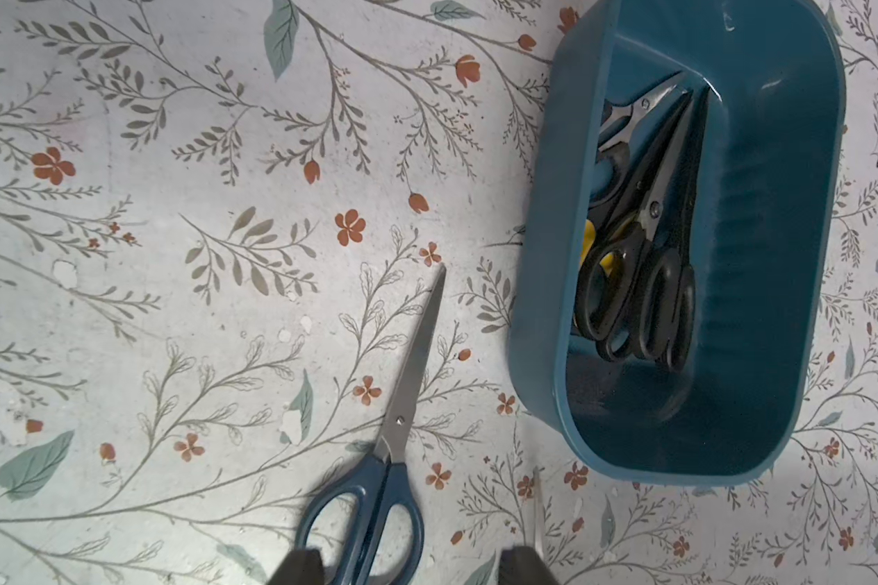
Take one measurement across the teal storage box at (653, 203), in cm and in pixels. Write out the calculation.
Physical size ≈ 16.5 cm
Opposite edges: (533, 183), (829, 233)
Size in the image = √((829 - 533)² + (233 - 183)²) = 300 px
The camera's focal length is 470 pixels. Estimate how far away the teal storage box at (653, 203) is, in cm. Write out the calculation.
Distance = focal length · physical size / size in the image = 470 · 16.5 / 300 = 25.9 cm
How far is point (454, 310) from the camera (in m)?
0.245
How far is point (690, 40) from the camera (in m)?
0.272
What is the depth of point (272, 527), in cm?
22.1
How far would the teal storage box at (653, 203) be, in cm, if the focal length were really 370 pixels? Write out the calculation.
Distance = focal length · physical size / size in the image = 370 · 16.5 / 300 = 20.4 cm
